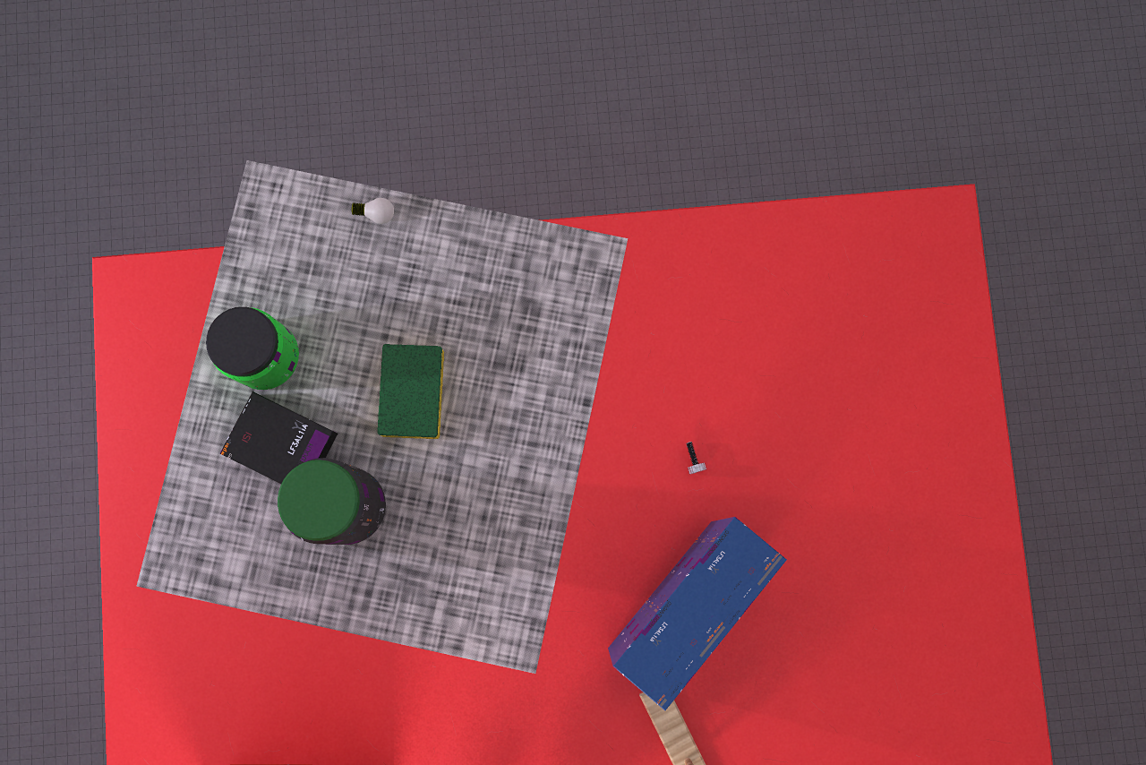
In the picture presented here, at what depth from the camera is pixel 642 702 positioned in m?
1.24

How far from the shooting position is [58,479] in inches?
81.60

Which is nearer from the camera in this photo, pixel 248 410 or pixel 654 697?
pixel 654 697

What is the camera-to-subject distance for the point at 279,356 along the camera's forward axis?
1.21m

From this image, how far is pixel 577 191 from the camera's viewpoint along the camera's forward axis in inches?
84.18

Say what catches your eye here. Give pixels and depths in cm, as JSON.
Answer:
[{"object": "box", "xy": [694, 609], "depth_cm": 105.5}]

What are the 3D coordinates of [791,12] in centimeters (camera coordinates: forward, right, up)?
(218.2, 39.7, 67.3)

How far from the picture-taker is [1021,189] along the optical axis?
2134mm

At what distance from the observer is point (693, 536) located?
4.136 feet

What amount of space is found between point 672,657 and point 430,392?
0.39 meters

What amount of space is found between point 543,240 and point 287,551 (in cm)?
42.9

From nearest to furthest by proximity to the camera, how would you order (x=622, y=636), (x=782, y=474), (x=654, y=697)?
(x=654, y=697), (x=622, y=636), (x=782, y=474)

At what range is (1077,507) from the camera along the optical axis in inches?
80.92

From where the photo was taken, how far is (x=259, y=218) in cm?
131.1

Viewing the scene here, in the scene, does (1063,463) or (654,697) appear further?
(1063,463)

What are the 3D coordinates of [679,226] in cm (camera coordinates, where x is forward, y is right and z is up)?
(130.7, 11.6, 17.1)

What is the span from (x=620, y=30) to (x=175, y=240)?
887 millimetres

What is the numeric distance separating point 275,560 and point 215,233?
1.03 meters
